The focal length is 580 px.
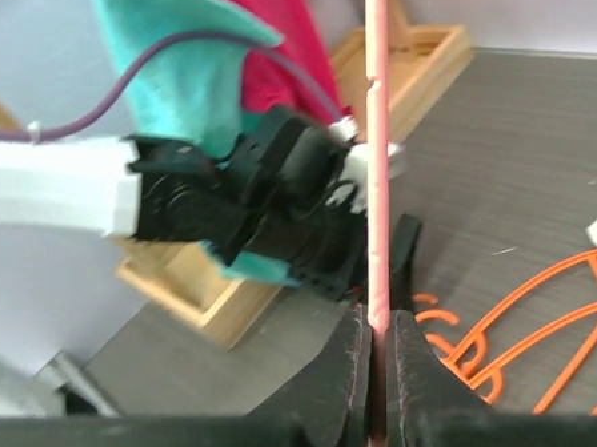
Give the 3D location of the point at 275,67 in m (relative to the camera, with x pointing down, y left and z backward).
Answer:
(-0.153, 0.020, -0.583)

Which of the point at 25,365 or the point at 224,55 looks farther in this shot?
the point at 25,365

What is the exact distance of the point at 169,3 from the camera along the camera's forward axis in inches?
18.33

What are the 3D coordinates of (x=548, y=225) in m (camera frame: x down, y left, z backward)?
(0.001, -0.261, -0.570)

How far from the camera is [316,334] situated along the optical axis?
62.9 cm

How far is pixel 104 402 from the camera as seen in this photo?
72.3cm

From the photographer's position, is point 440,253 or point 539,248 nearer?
point 539,248

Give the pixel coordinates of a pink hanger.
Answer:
(376,127)

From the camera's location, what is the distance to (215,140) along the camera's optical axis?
0.528 meters

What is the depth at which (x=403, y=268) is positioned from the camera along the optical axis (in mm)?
515

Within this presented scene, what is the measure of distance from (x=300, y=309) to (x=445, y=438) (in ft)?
2.098

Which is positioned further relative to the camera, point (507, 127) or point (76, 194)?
point (507, 127)

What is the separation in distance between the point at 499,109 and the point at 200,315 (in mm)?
457

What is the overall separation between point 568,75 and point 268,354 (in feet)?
1.699

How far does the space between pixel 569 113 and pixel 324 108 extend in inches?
11.70

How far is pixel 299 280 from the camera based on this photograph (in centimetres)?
55.9

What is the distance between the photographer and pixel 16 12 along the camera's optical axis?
702 mm

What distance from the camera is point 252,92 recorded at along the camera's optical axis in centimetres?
57.1
